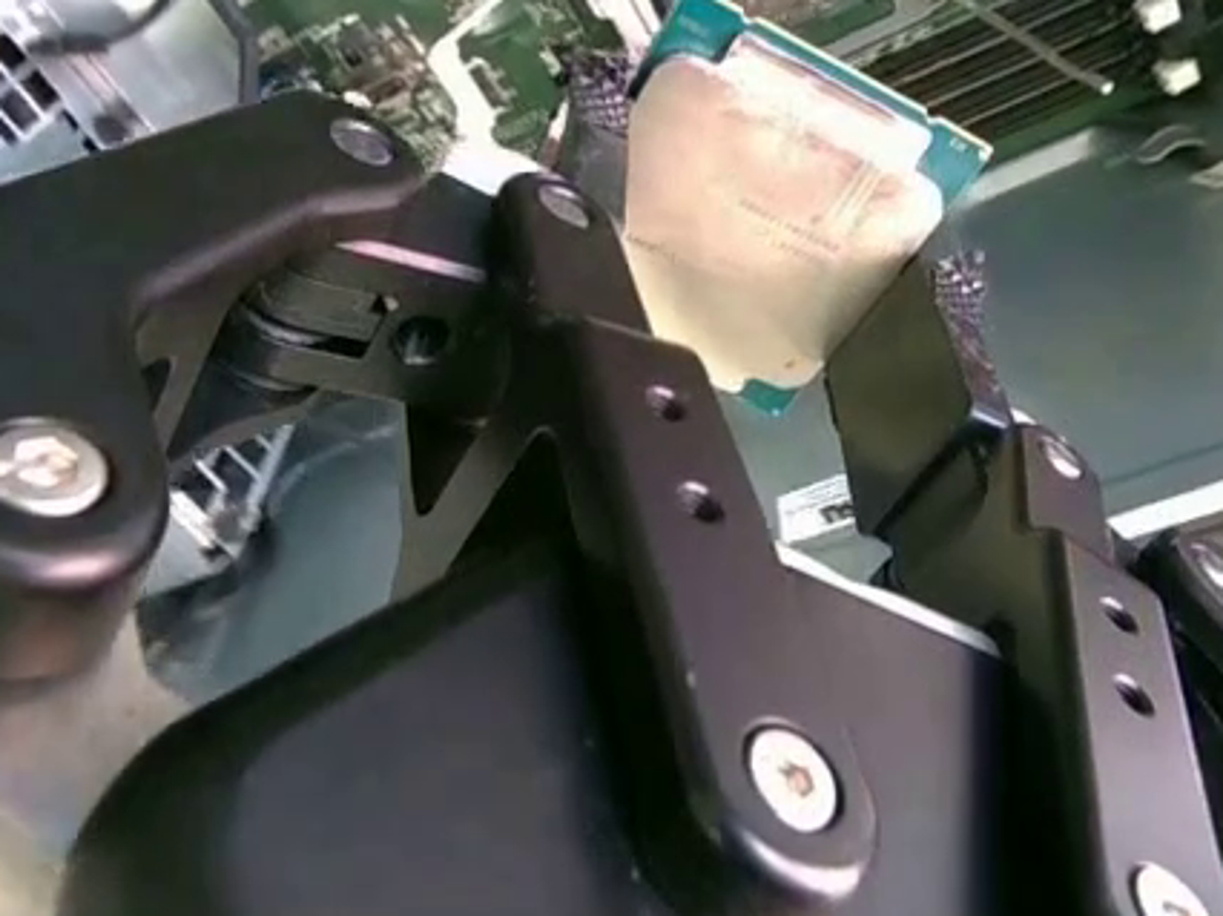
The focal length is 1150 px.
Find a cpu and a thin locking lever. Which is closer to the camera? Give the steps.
Cpu: pixel (779, 208), depth ≈ 14.5 cm
Thin locking lever: pixel (1023, 30), depth ≈ 31.1 cm
Depths: 14.5 < 31.1
Closer to the camera: cpu
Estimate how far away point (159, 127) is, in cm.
35.5
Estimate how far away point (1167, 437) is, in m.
0.237
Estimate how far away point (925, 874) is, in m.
0.069
